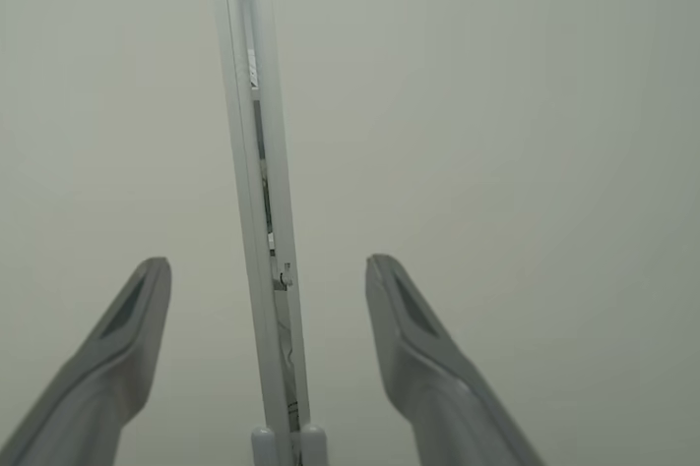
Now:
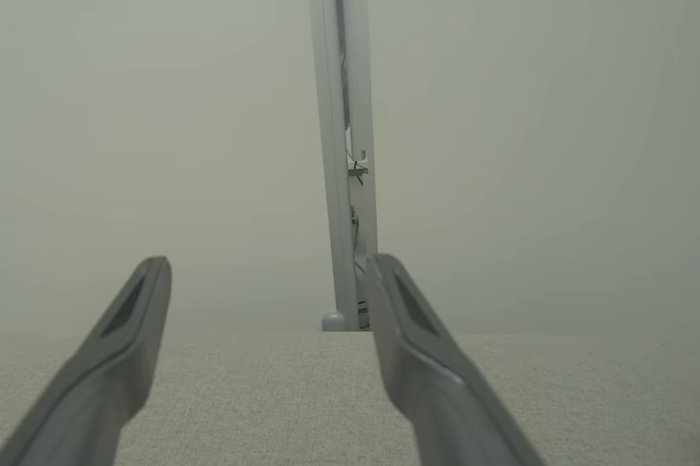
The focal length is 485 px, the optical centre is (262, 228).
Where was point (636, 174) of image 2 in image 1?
[554, 287]
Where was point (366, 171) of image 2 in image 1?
[294, 279]
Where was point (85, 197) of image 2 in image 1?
[10, 300]
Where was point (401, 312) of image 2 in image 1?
on the gripper
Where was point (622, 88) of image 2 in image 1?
[533, 205]
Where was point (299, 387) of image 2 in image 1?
out of view
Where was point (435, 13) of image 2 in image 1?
[353, 131]
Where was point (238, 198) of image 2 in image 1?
hidden
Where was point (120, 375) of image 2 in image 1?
on the gripper
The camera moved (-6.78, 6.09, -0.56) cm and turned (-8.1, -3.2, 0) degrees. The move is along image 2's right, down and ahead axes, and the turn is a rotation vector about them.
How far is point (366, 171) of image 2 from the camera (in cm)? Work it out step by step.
Same point in image 1: (294, 279)
Lens distortion: small
With the camera's turn undone = (294, 279) rotated by (8.1, 3.2, 0) degrees = (321, 210)
Parallax in x = 321 − 366 = -45 px
Pixels from centre = 321 − 262 = 59 px
Depth = (focal length × move right − pixels from centre × move ahead) ÷ parallax = (485 × (-6.78) − 59 × (-0.56)) ÷ (-45) = (-3288.3 − (-33.04)) ÷ (-45) = -3255.26 ÷ (-45) = 72.3 cm
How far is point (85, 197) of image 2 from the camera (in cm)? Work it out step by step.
Same point in image 1: (10, 300)
Lens distortion: small
With the camera's turn undone = (10, 300) rotated by (8.1, 3.2, 0) degrees = (46, 230)
Parallax in x = 46 − 85 = -39 px
Pixels from centre = 46 − 262 = -216 px
Depth = (focal length × move right − pixels from centre × move ahead) ÷ parallax = (485 × (-6.78) − (-216) × (-0.56)) ÷ (-39) = (-3288.3 − 120.96) ÷ (-39) = -3409.26 ÷ (-39) = 87.4 cm
